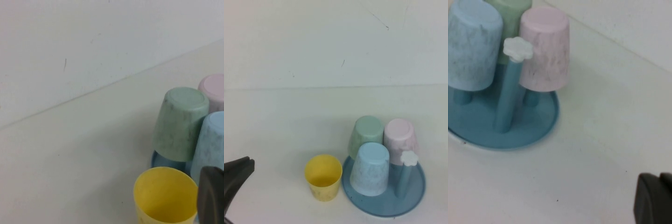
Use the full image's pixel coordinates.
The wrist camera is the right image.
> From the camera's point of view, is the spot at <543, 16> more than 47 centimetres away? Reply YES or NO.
NO
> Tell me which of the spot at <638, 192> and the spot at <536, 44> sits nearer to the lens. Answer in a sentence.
Of the spot at <638, 192> and the spot at <536, 44>, the shallower in depth is the spot at <638, 192>.
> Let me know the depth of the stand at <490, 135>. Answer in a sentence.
Judging by eye, the stand at <490, 135> is 37.7 centimetres from the camera.
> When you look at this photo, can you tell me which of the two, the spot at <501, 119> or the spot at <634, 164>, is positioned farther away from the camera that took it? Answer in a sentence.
In this photo, of the spot at <501, 119> and the spot at <634, 164>, the more distant one is the spot at <634, 164>.
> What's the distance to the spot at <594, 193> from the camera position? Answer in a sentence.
The spot at <594, 193> is at a depth of 37.3 centimetres.
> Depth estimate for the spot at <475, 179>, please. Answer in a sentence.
The picture puts the spot at <475, 179> at a depth of 33.5 centimetres.
